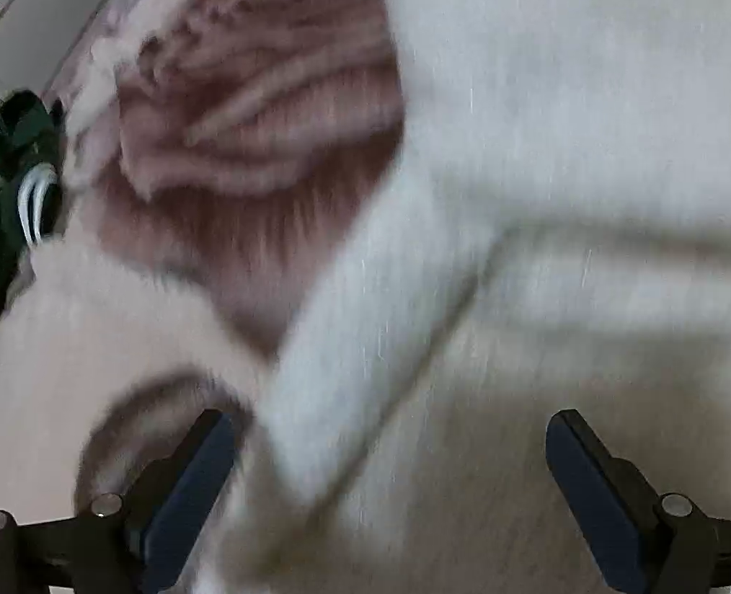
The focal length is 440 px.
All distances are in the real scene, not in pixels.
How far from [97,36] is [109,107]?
0.37 m

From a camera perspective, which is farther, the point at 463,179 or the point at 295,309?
the point at 295,309

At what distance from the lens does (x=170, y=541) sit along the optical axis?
0.234ft

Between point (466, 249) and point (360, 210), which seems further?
point (360, 210)

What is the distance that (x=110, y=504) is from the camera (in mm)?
70

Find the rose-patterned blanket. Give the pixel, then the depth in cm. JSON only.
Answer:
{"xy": [267, 104], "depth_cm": 23.4}

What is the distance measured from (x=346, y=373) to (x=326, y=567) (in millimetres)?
70

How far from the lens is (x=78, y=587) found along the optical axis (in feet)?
0.15

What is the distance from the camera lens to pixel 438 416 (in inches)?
5.37

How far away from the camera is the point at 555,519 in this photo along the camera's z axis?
11.2 cm

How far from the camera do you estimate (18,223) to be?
0.33 metres

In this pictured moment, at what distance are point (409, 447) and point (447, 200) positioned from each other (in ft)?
0.27

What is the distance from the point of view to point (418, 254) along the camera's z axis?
0.14m

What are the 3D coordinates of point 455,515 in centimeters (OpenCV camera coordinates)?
(2.7, 6.8, 12.4)

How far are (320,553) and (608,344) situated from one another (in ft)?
0.39

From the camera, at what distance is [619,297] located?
122 millimetres

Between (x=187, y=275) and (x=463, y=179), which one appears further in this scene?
(x=187, y=275)

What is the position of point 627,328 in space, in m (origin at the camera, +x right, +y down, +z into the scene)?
(0.080, 0.010, 0.120)

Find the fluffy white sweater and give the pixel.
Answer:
(636, 146)
